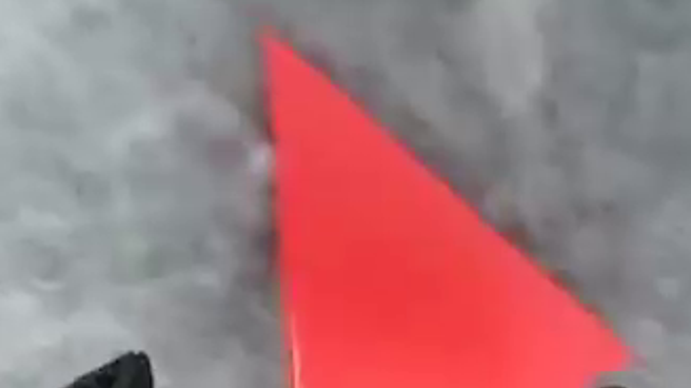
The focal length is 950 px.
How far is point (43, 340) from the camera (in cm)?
14.5
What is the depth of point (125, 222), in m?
0.138
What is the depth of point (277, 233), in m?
0.138
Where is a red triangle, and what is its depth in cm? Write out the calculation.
Pixel: (445, 357)
Edge pixels: (289, 349), (605, 328)
Size in pixels = √((605 − 289)² + (349 − 328)²) = 317 px
Physical size ≈ 4.7 cm
Distance from the camera = focal length × physical size ÷ size in pixels = 950 × 4.7 ÷ 317 = 14.1 cm
